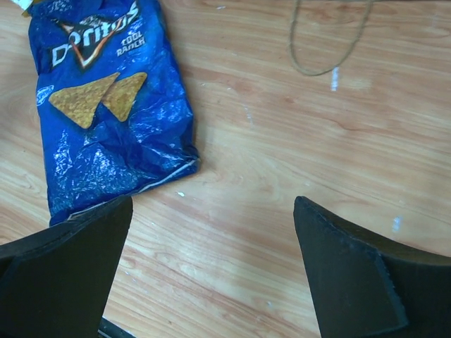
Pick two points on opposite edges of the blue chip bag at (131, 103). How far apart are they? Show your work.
Real size ≈ 15.9 cm
Edge pixels: (39, 113), (187, 97)
Apparent size = √((187 - 39)² + (113 - 97)²) = 149 px
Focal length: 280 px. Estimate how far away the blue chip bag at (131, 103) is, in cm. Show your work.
Depth = focal length · real size / apparent size = 280 · 15.9 / 149 = 29.9 cm
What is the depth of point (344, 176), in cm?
24.1
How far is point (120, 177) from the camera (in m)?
0.260
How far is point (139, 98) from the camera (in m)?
0.280
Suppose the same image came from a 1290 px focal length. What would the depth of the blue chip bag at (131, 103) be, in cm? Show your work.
Depth = focal length · real size / apparent size = 1290 · 15.9 / 149 = 137.7 cm
